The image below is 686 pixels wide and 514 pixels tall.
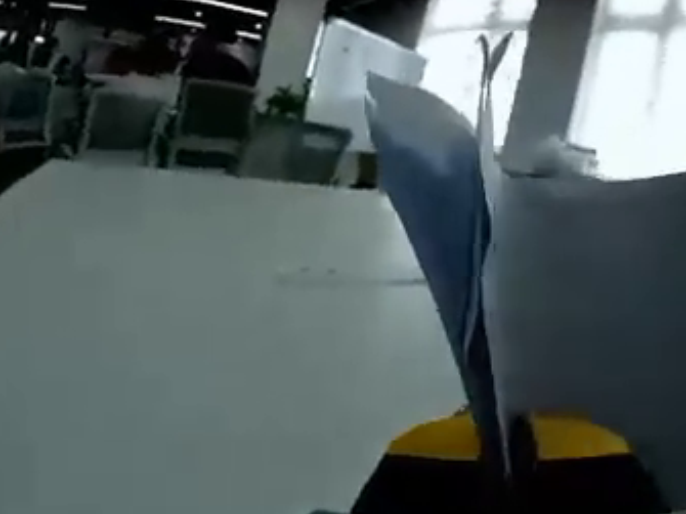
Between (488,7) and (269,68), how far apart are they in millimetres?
3005

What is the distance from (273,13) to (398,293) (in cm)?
564.7

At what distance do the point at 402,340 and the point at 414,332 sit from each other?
0.92 inches

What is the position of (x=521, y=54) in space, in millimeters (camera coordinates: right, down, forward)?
(1361, -1655, 3010)

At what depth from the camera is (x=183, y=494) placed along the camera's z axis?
0.188m

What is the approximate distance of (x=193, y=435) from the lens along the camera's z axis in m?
0.232

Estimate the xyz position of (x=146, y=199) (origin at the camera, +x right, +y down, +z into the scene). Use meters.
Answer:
(-0.339, -0.082, 0.670)

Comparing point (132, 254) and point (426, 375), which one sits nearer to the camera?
point (426, 375)

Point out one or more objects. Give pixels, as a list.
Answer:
- broad white table (113, 416)

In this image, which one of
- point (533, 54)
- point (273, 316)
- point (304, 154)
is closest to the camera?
point (273, 316)

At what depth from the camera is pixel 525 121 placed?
9.806 ft

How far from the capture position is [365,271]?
54.8cm

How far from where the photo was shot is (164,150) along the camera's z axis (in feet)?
7.259

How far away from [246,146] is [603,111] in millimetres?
2354

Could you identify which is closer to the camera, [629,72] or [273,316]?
[273,316]

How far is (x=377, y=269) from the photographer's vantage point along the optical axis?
1.834ft

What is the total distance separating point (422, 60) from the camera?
234.7cm

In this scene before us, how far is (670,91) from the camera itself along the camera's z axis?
1919 millimetres
